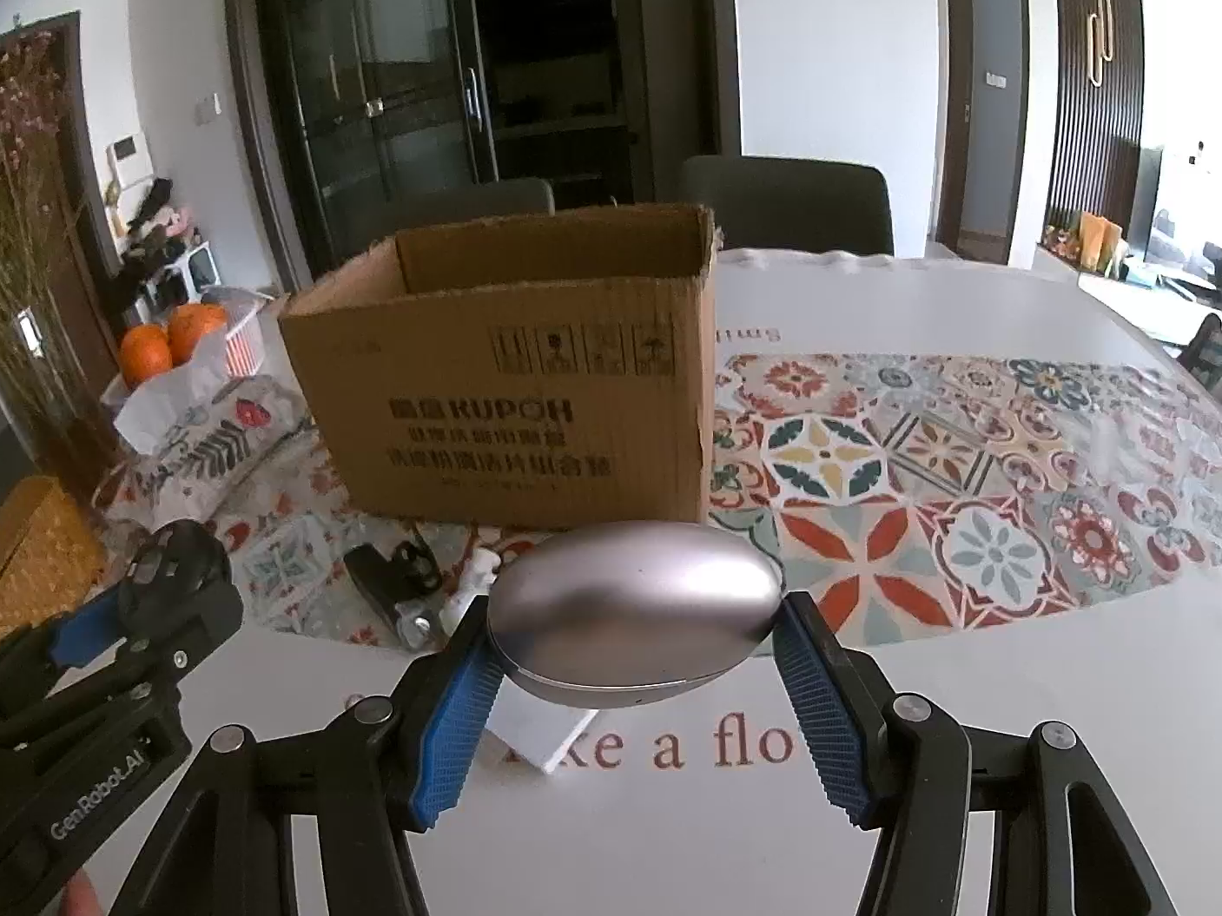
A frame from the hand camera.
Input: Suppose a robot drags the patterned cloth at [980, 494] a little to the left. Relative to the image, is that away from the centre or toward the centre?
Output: Toward the centre
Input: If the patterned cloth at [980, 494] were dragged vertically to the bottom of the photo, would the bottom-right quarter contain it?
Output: Yes
